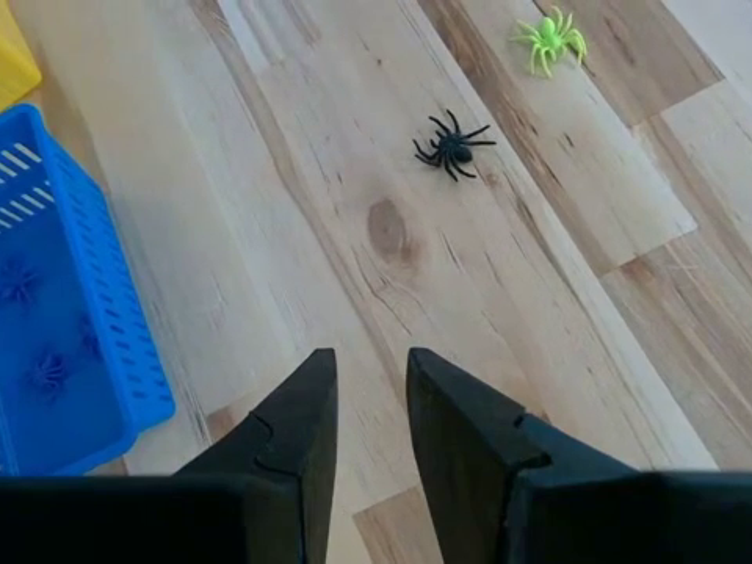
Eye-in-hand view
**In the picture, does the path from the black spider located at <453, 143> to the green spider located at <555, 36> go down or up?**
up

**From the gripper's fingertips, is the blue basket located at <8, 383> at most 4.1 inches away in a straight line? (yes/no)**
no

**Horizontal position check: is the blue basket located at <8, 383> right or left of the black spider located at <453, 143> in the image?**
left

**Direction check: does moving the green spider located at <555, 36> to the blue basket located at <8, 383> mean going left or right in the image?**
left

